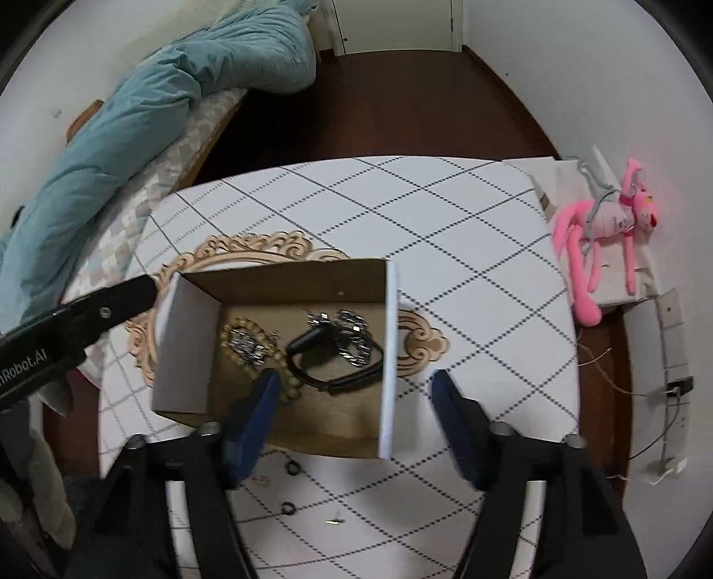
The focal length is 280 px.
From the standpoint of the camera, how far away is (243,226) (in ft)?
0.98

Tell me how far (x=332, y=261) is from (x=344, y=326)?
0.07 metres

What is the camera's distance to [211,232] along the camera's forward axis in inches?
12.04

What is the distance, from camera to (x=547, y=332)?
0.667ft

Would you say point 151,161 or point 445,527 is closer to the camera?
point 445,527

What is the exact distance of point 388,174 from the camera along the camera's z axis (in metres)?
0.29

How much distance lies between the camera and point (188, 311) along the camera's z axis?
21.1cm

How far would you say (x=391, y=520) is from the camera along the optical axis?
171mm

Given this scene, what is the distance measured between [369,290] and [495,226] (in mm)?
153

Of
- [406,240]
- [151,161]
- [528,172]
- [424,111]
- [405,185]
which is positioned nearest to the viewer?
[406,240]

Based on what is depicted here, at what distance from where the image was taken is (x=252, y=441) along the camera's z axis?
79mm

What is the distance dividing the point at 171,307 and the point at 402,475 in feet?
0.76

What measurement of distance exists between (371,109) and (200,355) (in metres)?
1.28

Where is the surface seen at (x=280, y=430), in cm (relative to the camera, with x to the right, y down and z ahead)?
(-6.3, 10.7, 20.7)

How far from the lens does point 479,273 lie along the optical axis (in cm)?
23.4

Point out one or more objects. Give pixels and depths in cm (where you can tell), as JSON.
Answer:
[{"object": "white cardboard box", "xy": [182, 351], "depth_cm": 20.2}, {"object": "teal blanket", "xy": [178, 103], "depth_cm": 36.6}, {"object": "pink plush toy", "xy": [601, 232]}, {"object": "silver chain", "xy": [351, 324]}, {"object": "black band", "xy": [334, 356]}, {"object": "bead bracelet", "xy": [250, 343]}]

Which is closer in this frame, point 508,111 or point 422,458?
point 422,458

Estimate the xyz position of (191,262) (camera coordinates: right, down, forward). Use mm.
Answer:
(-201, -50, 295)
